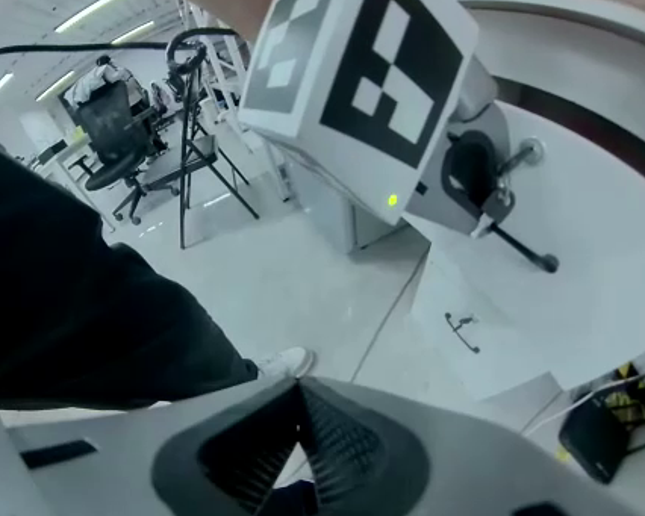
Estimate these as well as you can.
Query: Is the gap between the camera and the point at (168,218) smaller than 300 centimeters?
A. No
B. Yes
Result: B
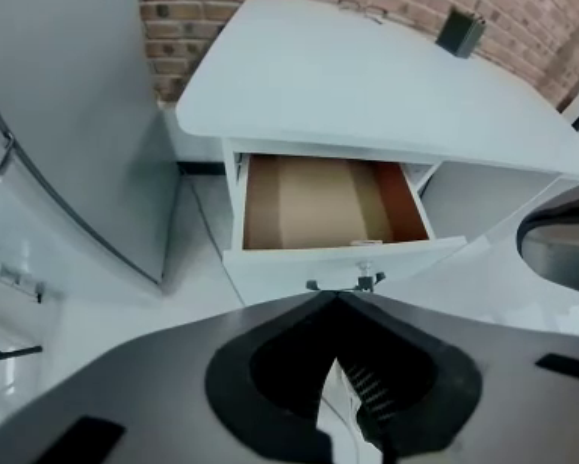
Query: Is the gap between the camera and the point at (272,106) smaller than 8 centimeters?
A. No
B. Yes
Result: A
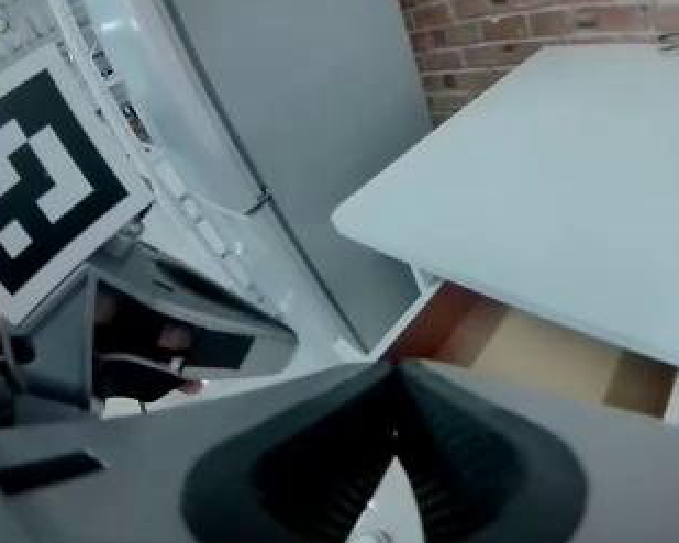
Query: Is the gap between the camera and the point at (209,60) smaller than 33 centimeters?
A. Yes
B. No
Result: B
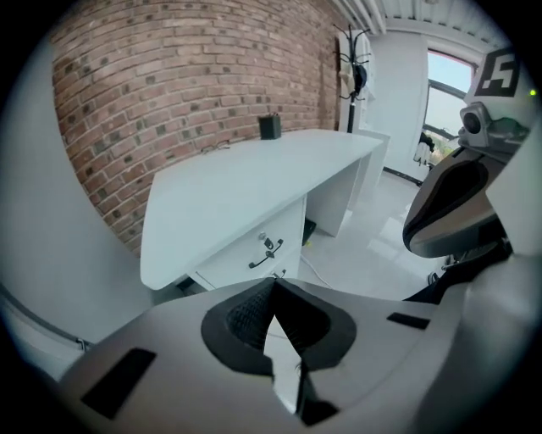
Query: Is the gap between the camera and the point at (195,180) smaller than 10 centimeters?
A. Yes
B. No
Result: B
